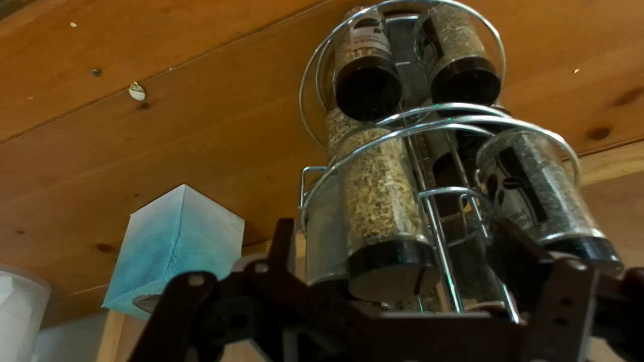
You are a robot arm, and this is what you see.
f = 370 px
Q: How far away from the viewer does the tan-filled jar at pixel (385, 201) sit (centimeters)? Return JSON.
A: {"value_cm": 17.8}
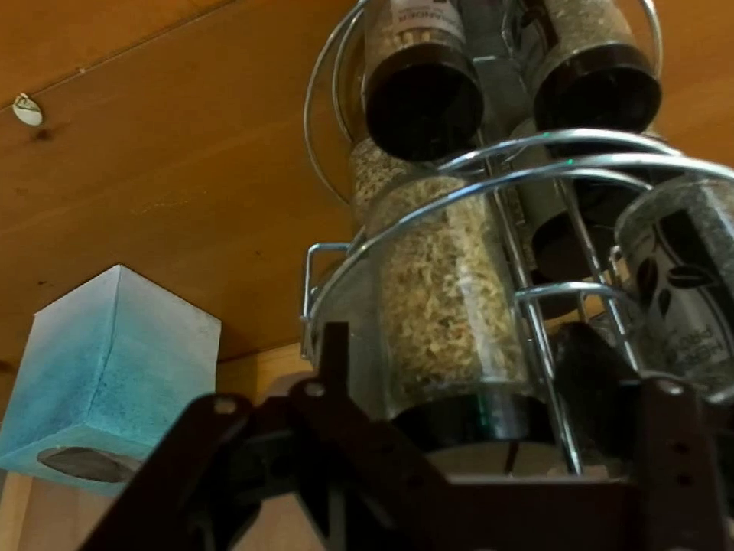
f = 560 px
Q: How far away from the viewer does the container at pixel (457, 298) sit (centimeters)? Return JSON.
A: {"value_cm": 14.9}
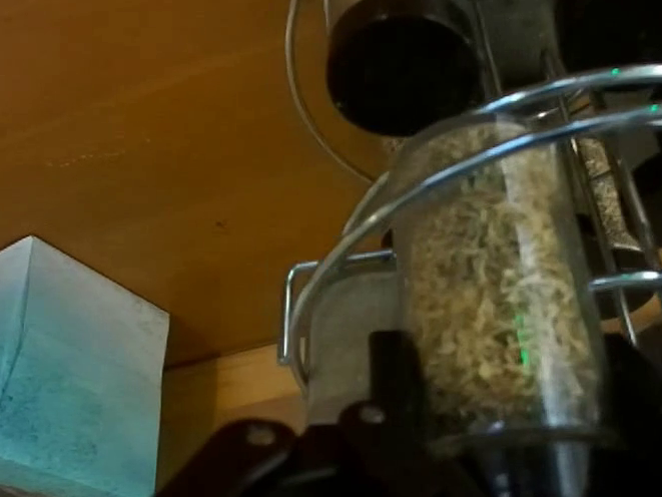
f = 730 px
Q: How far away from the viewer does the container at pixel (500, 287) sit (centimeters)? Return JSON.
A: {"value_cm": 14.0}
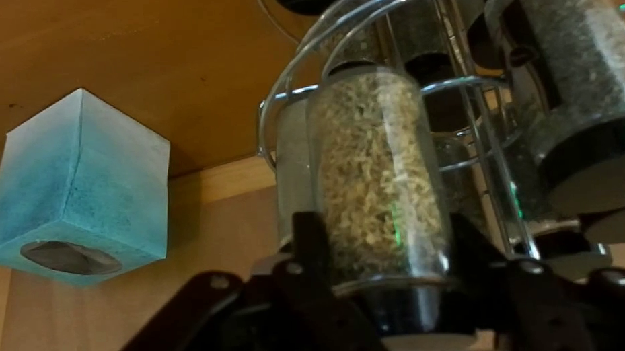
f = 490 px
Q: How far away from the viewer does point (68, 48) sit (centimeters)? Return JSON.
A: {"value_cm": 38.6}
